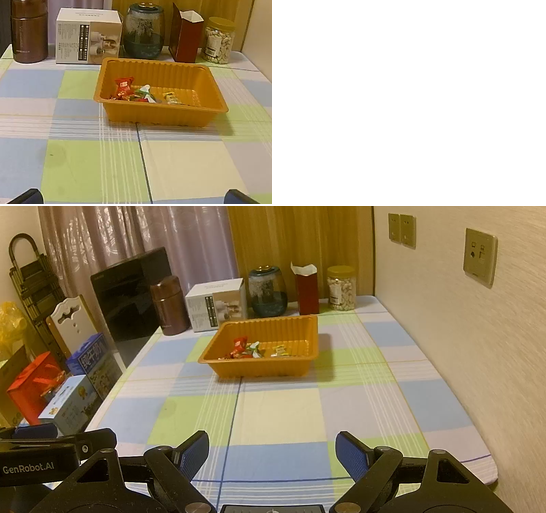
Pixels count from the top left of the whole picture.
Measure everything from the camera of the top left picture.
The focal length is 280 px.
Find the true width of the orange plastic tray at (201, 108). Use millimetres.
about 274mm
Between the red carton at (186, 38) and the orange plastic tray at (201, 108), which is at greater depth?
the red carton
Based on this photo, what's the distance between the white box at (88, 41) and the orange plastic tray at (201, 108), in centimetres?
about 39cm
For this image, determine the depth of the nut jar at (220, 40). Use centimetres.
about 84cm
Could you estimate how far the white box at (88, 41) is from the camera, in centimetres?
about 75cm
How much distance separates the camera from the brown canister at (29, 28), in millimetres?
about 707mm
